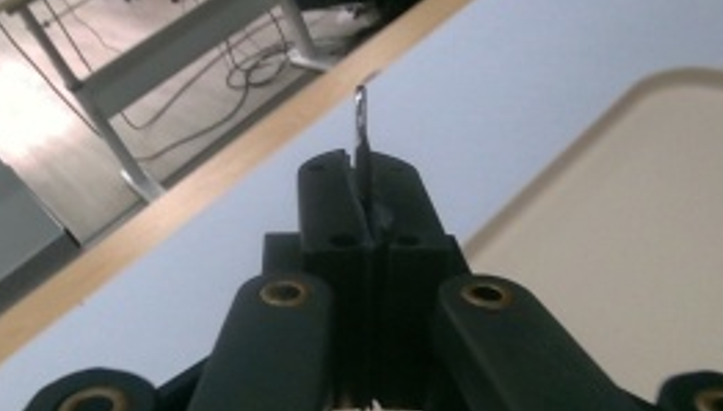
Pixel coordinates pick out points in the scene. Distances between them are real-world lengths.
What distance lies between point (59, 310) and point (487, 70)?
0.42 meters

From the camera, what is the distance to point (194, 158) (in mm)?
2170

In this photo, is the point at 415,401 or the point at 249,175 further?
the point at 249,175

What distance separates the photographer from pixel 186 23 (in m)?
2.00

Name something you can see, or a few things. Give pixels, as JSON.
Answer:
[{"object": "thin metal utensil", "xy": [360, 122]}]

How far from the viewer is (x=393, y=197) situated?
0.348ft

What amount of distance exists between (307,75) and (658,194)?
2.12 meters

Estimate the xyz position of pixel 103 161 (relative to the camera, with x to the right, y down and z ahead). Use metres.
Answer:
(-1.056, -0.181, 2.373)

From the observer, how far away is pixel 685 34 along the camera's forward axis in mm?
463

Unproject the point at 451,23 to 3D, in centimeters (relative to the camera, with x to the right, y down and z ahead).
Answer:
(8.8, -18.2, 61.2)

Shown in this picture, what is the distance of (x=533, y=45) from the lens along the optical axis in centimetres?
52.3

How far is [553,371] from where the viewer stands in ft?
0.21

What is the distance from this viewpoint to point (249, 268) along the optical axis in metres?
0.42

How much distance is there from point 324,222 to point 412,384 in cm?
2.9

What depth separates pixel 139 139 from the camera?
2.45 m

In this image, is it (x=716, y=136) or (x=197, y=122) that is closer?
(x=716, y=136)

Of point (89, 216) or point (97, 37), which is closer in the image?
point (89, 216)
